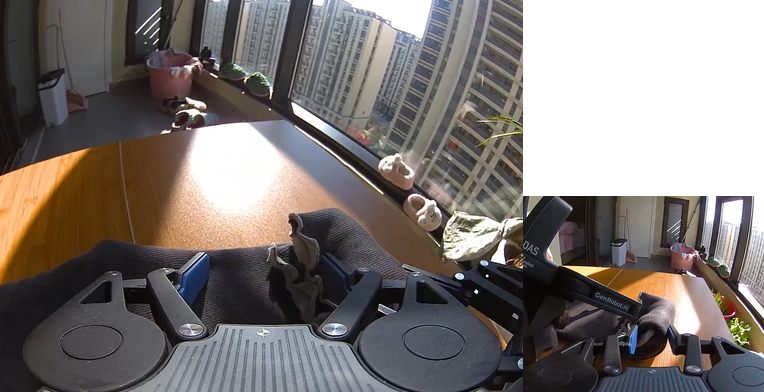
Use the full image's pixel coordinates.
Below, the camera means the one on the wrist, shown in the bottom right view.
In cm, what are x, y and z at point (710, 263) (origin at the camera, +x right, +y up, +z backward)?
(85.3, 38.8, -160.2)

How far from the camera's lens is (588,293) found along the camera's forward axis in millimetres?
98

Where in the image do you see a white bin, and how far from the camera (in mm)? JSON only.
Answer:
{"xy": [619, 251], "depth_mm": 1933}

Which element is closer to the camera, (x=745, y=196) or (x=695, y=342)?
(x=695, y=342)

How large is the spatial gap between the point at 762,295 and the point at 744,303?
0.634 feet

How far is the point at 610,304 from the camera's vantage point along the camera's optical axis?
111 millimetres

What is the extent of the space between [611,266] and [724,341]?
207.0 cm

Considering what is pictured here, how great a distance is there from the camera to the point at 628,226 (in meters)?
2.27

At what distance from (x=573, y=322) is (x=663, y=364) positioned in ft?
0.50

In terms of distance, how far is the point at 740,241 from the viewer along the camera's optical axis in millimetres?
981

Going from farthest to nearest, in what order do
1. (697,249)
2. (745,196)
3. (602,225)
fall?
(697,249)
(602,225)
(745,196)

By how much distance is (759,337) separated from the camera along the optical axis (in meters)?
0.62

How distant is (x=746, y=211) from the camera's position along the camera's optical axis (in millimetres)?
826

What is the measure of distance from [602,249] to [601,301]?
2.35 metres

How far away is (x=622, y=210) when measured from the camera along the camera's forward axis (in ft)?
7.03

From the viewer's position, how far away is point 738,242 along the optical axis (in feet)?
3.31

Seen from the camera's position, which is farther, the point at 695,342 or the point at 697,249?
the point at 697,249

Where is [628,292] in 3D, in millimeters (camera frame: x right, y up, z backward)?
(-35, 5, -323)
